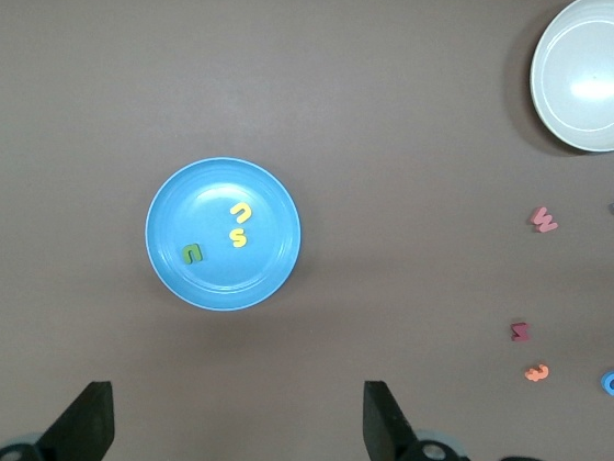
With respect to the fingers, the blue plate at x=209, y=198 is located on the left.
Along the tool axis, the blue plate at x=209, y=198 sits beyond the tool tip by 0.40 m.
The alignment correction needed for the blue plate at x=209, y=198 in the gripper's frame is 0.06 m left and 0.07 m up.
